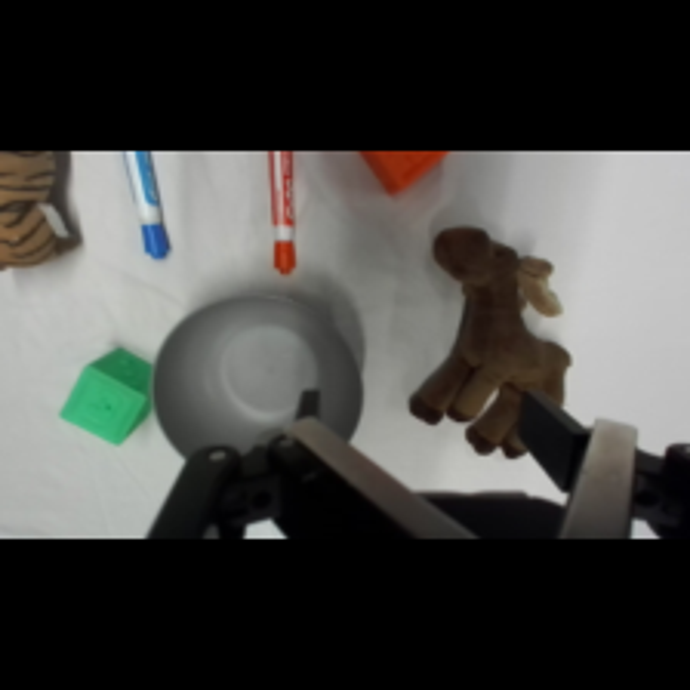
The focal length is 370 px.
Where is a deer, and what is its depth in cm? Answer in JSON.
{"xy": [497, 343], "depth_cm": 30.4}
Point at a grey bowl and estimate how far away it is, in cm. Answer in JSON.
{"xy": [260, 374], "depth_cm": 36.0}
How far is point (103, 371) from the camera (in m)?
0.311
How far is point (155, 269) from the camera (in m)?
0.332
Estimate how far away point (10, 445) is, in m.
0.375
